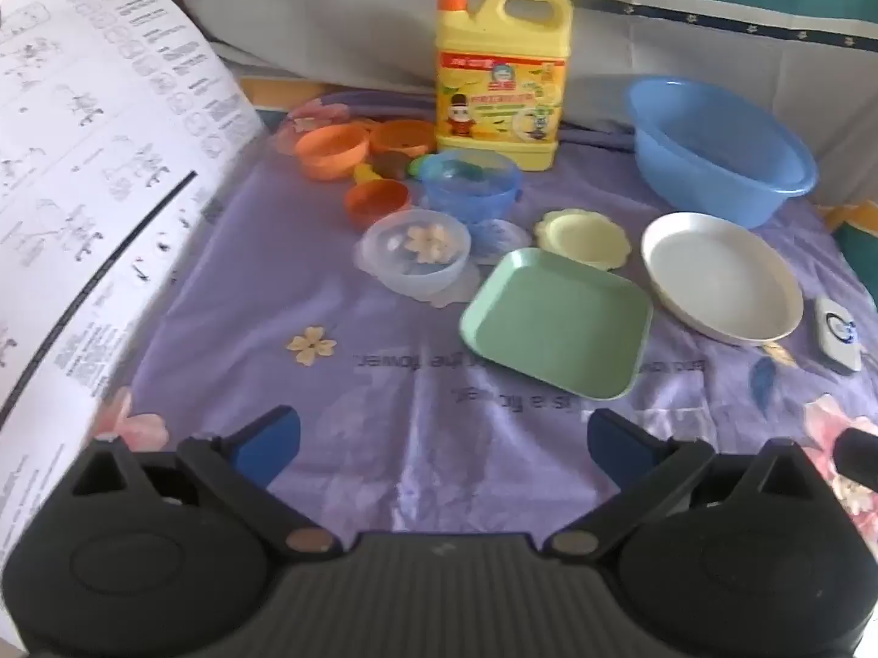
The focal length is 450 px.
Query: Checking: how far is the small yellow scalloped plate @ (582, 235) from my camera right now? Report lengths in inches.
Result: roughly 17.5 in
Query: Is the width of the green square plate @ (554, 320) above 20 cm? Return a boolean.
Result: false
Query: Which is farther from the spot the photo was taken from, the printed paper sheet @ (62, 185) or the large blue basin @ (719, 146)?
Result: the large blue basin
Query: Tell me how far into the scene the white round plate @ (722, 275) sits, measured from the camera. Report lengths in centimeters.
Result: roughly 40.4 cm
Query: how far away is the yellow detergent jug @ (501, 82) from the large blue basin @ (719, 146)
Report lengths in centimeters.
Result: roughly 36.6 cm
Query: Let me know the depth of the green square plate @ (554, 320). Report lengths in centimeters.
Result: roughly 36.7 cm
